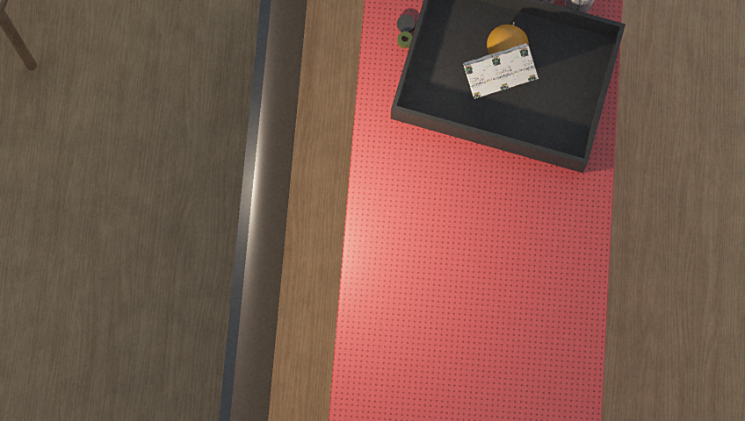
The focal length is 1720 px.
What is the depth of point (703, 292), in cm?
423.2
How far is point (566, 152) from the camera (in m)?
3.446
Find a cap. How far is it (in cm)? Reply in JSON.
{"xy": [406, 23], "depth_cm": 349.4}
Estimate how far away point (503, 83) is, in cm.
335.7
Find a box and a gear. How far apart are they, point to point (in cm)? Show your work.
Box: at (500, 70), depth ≈ 335.2 cm
Gear: at (402, 36), depth ≈ 348.4 cm
Gap across the image ≈ 20.4 cm
Depth gap = 348.4 − 335.2 = 13.2 cm
Total distance = √(gap across the image² + depth gap²) = √(20.4² + 13.2²) = 24.3 cm
